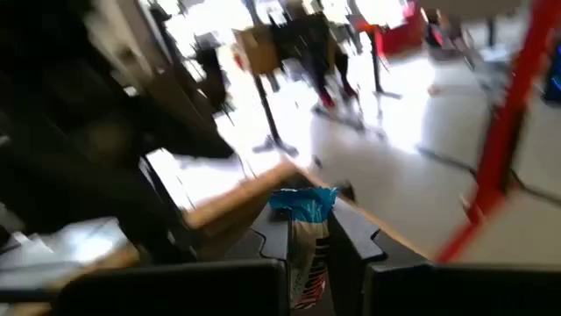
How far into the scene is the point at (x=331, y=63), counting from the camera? approximately 264.2 centimeters
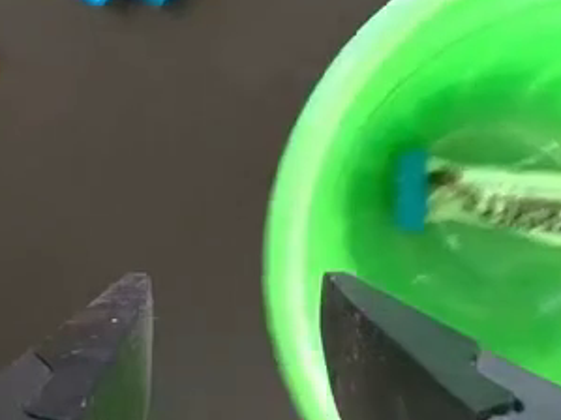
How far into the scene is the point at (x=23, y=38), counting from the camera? approximately 29.5 centimeters
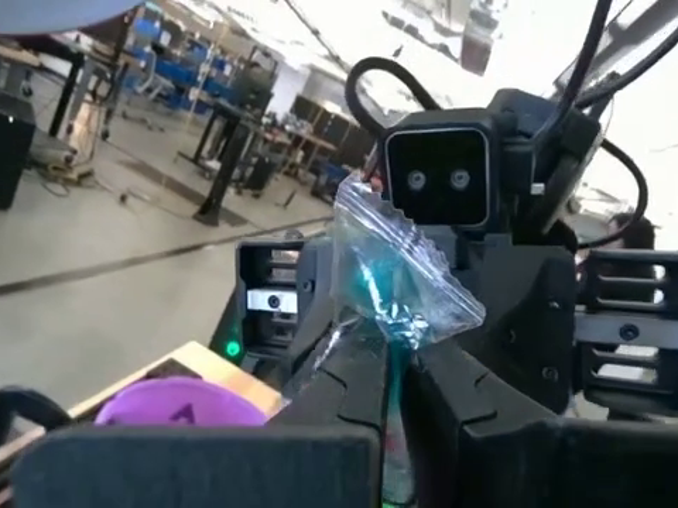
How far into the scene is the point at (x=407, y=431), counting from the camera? approximately 8.7 centimeters
